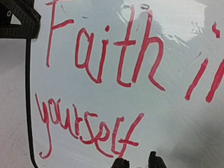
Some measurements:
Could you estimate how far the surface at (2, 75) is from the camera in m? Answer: Approximately 0.381 m.
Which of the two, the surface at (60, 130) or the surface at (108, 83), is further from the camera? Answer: The surface at (60, 130).
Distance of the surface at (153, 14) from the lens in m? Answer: Approximately 0.118 m.
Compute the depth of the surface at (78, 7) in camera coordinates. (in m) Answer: Approximately 0.140 m.
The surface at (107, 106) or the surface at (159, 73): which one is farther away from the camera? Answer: The surface at (107, 106).
